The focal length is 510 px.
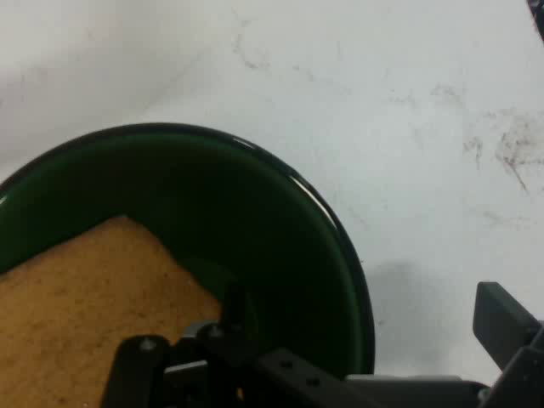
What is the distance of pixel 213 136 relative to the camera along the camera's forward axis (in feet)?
0.647

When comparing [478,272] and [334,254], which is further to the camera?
[478,272]

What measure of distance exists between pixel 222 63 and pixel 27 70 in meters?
0.101

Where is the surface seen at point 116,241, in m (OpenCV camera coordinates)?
(-0.064, 0.016, 0.211)

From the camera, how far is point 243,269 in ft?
0.748

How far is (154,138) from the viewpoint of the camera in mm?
195

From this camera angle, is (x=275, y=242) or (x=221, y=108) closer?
(x=275, y=242)

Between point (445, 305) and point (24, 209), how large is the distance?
0.588 feet

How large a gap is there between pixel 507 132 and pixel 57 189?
208 mm

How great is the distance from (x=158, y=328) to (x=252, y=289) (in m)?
0.046

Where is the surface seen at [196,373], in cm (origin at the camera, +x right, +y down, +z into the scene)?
(-1.8, 4.0, 12.2)

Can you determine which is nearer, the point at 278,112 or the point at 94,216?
the point at 94,216

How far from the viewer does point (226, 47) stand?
272mm

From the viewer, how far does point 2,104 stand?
0.870 ft

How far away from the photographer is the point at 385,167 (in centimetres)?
25.1

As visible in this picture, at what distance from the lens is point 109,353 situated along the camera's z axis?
191 millimetres

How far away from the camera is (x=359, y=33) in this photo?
27.3cm

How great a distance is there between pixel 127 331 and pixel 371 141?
0.472 ft

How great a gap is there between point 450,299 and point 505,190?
0.060 metres

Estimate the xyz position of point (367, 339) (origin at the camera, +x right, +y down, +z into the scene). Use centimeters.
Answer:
(3.5, 5.0, 19.1)

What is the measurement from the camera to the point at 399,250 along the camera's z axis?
0.786 feet
